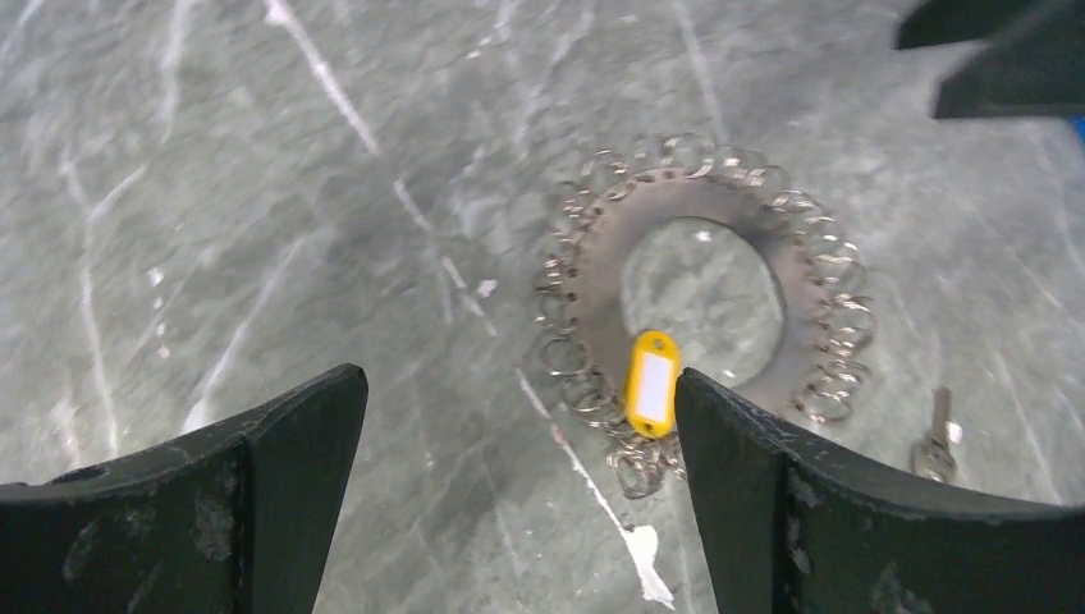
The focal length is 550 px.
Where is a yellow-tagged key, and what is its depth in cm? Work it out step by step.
Pixel: (657, 357)
Edge pixels: (646, 436), (658, 332)
Apparent size = sqrt((658 - 646)**2 + (436 - 332)**2) = 105 px
Real size ~ 4.7 cm
Depth = focal length * real size / apparent size = 550 * 4.7 / 105 = 24.6 cm
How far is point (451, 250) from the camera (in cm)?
24.2
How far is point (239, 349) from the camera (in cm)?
21.1
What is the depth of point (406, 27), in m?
0.269
